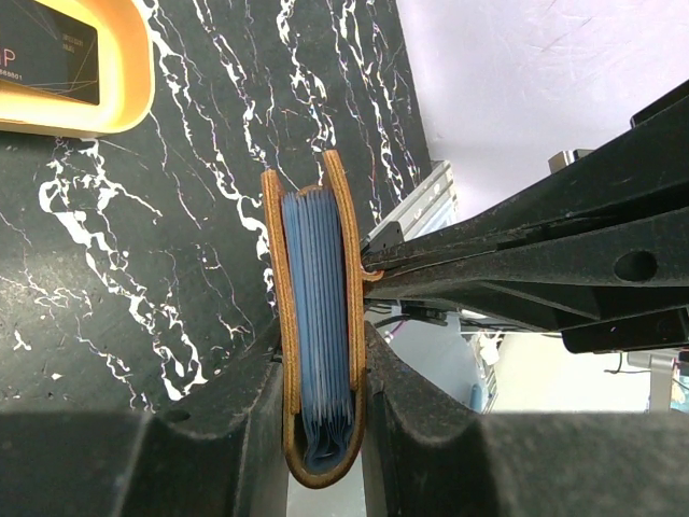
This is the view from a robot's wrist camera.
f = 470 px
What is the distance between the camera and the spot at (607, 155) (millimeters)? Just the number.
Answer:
127
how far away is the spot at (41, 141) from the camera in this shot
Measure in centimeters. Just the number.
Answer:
30.2
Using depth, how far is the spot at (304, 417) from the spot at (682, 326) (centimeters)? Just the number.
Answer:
11.5
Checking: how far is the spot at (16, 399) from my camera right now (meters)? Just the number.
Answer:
0.296
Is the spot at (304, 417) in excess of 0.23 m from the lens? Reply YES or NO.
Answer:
NO
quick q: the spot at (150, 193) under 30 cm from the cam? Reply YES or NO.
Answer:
NO
